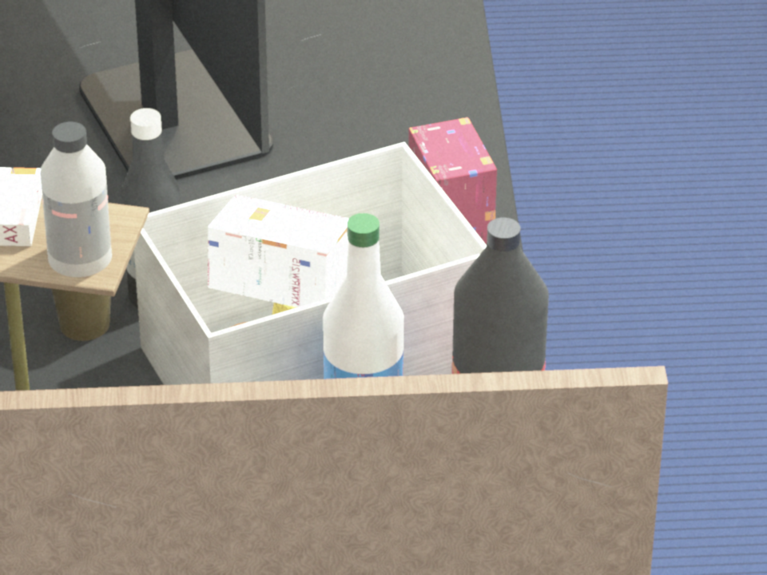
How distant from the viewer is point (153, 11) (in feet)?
9.95

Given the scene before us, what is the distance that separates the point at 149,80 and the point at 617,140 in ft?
5.30

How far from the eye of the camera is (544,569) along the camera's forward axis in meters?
2.17

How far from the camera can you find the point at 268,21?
10.903 feet

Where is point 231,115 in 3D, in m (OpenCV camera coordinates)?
(-0.174, -0.196, 3.159)

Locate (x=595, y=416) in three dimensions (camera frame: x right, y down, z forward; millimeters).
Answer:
(159, 96, 2071)

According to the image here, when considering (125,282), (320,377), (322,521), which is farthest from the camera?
(125,282)

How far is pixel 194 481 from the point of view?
2088mm

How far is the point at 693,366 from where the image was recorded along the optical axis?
4.16 meters

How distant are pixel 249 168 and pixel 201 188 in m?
0.06

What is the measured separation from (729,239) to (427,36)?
122.1cm

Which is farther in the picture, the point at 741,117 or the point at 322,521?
the point at 741,117

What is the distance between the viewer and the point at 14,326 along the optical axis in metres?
2.67

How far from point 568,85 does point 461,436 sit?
2.69m

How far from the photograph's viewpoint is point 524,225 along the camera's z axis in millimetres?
4418

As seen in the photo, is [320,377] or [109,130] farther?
[109,130]

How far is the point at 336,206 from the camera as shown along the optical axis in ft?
9.38
